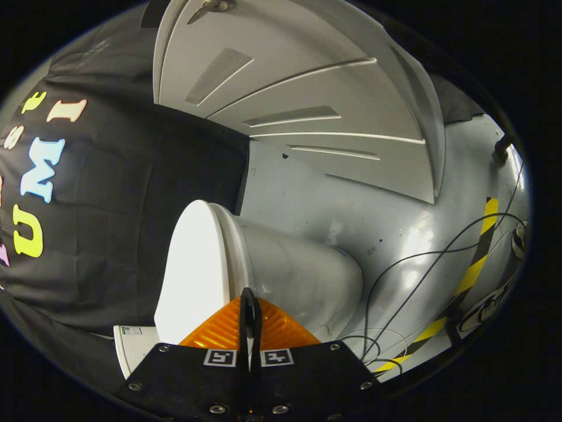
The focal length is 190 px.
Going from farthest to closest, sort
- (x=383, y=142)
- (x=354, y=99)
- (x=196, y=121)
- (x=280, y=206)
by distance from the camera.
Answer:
(x=196, y=121)
(x=280, y=206)
(x=383, y=142)
(x=354, y=99)

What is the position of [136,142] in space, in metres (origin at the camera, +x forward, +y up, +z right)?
(0.679, 0.399, -0.684)

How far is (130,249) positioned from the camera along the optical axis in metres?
0.708

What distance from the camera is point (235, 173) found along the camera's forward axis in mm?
1064

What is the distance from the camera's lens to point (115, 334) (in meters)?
0.250

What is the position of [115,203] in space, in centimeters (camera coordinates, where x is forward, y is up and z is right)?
(65.0, 5.4, -76.3)

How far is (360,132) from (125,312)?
1294 millimetres

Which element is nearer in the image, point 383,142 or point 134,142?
point 383,142

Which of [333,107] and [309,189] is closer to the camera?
[333,107]

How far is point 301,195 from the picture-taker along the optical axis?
639 mm

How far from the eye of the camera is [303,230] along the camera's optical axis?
613mm

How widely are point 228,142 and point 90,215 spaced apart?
0.887 m

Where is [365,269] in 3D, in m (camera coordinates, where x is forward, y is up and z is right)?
(0.460, -0.175, 0.231)

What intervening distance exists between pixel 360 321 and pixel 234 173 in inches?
39.65

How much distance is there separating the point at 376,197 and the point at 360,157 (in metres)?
0.240

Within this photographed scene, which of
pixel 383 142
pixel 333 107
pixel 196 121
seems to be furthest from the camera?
pixel 196 121

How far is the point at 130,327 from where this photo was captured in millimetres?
311

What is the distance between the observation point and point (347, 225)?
51.5cm

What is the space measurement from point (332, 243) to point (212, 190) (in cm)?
71.7

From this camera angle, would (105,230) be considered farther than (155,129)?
No

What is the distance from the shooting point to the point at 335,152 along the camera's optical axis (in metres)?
0.308

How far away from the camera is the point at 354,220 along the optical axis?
1.648 ft

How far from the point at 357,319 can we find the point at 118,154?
1.208m
